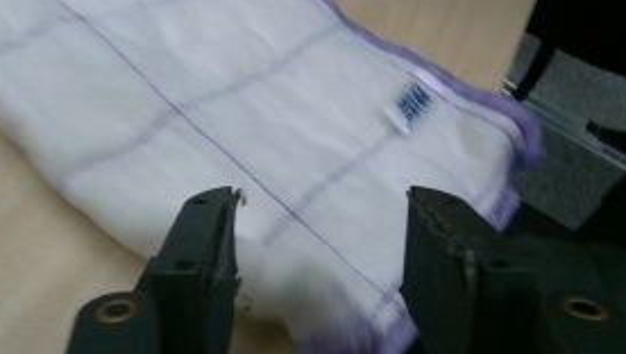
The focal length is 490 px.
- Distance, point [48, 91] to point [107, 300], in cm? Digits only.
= 10.6
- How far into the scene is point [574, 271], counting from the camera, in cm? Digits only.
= 29.3
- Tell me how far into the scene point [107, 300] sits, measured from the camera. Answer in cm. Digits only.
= 6.7
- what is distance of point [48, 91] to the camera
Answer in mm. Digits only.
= 148
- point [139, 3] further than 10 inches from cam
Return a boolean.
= False
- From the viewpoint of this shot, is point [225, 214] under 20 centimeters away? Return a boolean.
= True
